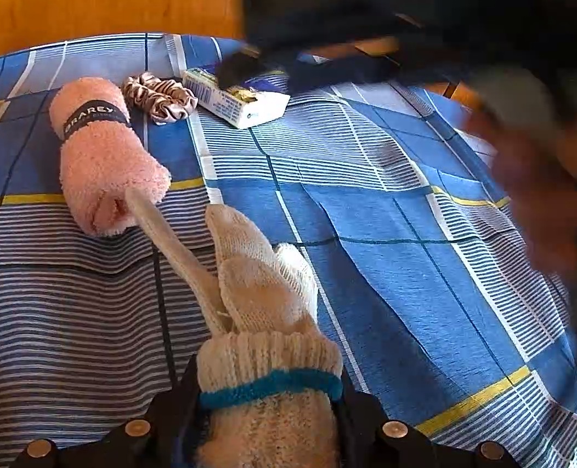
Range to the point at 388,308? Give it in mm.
About 167 mm.
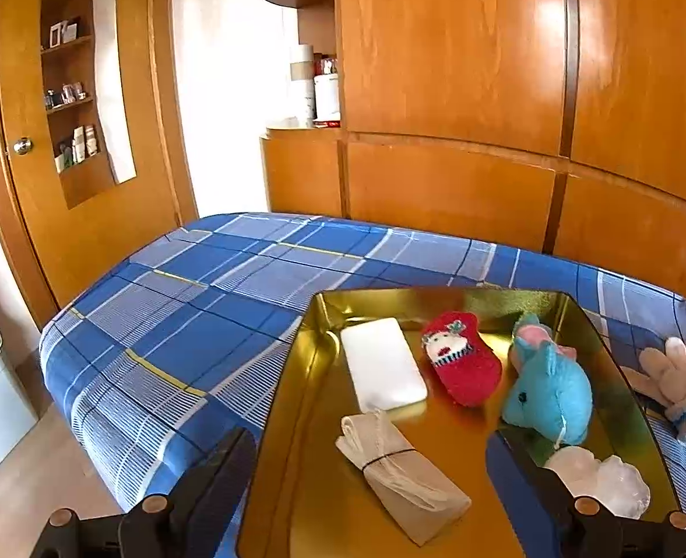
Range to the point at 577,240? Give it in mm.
About 472 mm.
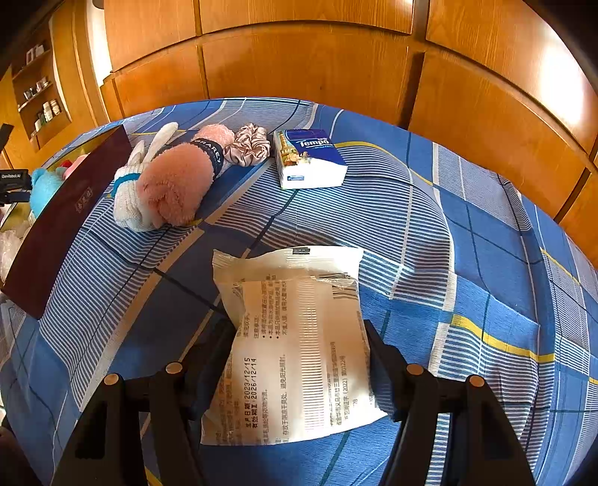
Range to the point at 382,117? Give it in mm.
About 293 mm.
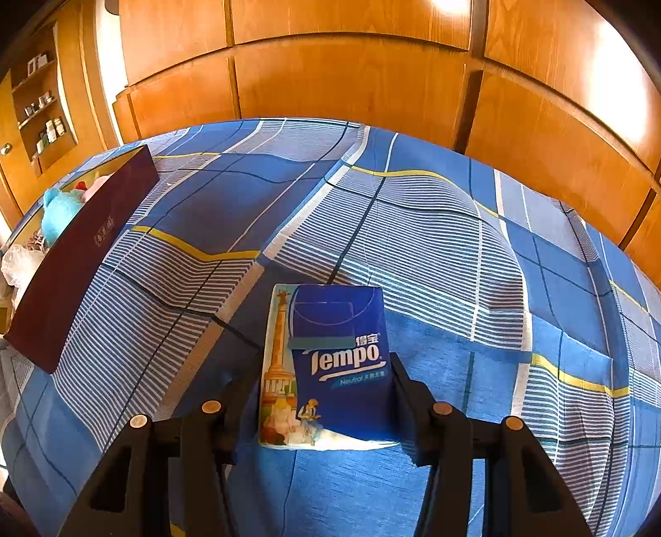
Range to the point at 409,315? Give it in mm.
About 138 mm.
